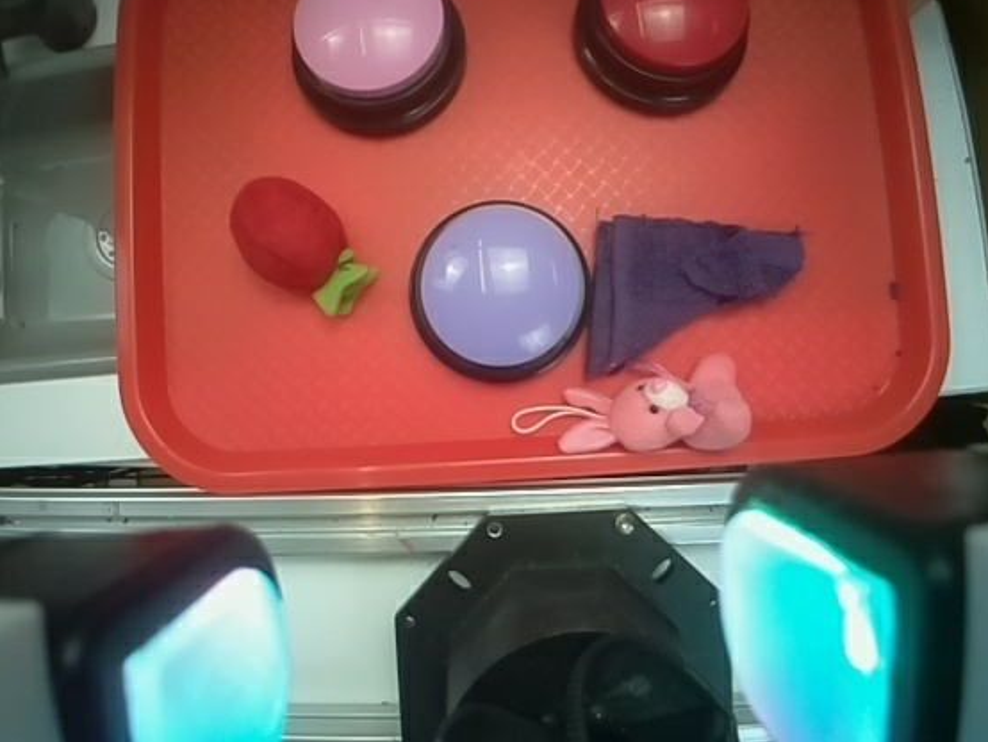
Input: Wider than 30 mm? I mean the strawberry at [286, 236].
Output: Yes.
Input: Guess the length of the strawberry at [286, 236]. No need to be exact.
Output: Approximately 69 mm.
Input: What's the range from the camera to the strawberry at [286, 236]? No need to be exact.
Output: Approximately 256 mm.
